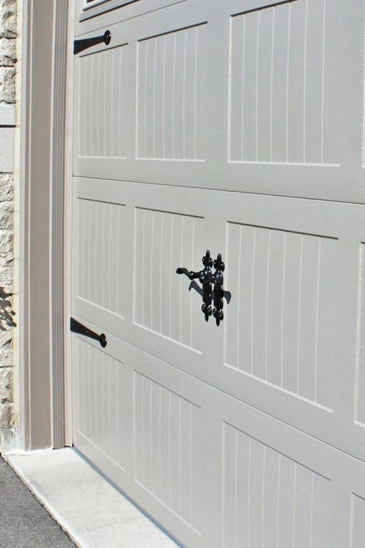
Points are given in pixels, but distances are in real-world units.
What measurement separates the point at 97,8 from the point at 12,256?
149cm

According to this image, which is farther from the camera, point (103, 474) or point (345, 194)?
point (103, 474)

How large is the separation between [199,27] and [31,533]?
7.85 ft

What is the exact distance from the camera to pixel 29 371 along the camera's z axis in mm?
4552

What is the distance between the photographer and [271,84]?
268cm

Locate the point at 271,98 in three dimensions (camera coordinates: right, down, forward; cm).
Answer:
(32, -62, 268)

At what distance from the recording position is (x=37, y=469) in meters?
4.40

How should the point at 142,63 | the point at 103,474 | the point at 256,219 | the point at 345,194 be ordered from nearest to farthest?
the point at 345,194
the point at 256,219
the point at 142,63
the point at 103,474

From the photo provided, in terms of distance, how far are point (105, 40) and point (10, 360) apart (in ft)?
6.26

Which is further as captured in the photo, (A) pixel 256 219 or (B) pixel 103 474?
(B) pixel 103 474

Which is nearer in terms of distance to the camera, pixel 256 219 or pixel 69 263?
pixel 256 219

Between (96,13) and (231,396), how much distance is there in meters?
2.25

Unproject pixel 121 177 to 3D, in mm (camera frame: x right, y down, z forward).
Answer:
(-307, -490, 3906)

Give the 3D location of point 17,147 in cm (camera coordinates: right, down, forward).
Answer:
(-94, -73, 445)

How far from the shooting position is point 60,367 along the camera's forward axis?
4659mm

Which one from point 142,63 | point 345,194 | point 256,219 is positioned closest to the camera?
point 345,194

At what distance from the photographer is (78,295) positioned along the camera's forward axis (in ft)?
14.8

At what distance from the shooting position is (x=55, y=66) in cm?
439

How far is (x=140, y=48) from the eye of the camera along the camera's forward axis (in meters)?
3.63

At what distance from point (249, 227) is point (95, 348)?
5.64ft

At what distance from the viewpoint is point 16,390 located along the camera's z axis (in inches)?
182

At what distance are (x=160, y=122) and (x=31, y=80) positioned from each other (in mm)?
1200

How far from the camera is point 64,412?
470 cm
